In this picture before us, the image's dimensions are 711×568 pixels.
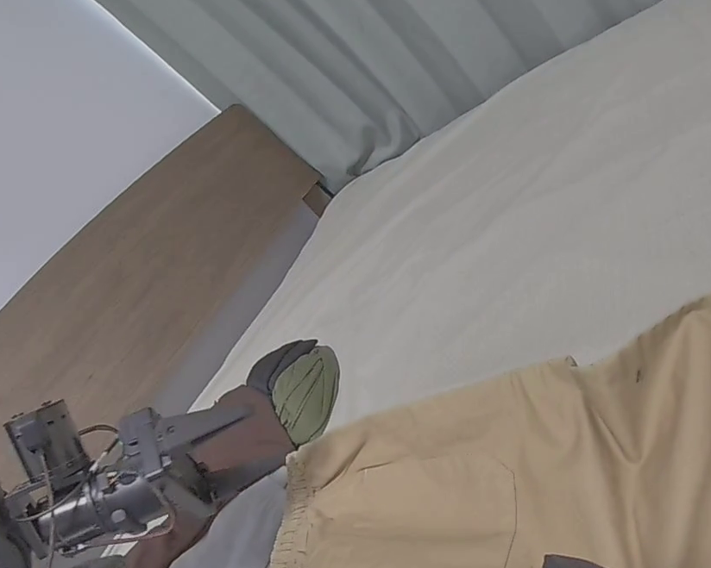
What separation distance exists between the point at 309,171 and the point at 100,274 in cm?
79.3

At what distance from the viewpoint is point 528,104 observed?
2.930 feet

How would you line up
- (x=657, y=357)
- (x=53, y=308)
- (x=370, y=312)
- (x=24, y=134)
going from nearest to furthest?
(x=657, y=357)
(x=370, y=312)
(x=53, y=308)
(x=24, y=134)

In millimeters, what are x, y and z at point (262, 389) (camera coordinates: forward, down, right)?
(634, 153, -136)

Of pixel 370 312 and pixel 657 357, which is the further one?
pixel 370 312

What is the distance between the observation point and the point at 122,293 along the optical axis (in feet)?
3.324

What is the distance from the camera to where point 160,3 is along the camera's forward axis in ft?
4.015

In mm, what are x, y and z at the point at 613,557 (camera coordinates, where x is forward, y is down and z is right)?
(194, 142, 141)

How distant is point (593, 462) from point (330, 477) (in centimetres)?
23.1

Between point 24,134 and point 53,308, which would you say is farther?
point 24,134

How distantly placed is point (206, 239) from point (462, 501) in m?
1.085

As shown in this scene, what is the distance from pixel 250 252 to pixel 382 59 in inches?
26.45

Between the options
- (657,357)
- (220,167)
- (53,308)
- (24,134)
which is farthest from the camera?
(220,167)

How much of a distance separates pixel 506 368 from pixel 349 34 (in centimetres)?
112.4

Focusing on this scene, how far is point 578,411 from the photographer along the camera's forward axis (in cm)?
26.6

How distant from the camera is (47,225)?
39.17 inches

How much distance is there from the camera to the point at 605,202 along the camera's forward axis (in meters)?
0.461

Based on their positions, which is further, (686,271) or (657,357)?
(686,271)

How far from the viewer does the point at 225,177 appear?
1326 mm

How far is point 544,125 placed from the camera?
0.749 m

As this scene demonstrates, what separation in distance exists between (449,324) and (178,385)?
2.511 ft

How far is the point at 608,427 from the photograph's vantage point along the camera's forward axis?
0.810 ft

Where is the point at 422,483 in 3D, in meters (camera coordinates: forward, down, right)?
(0.324, 0.153, 0.053)
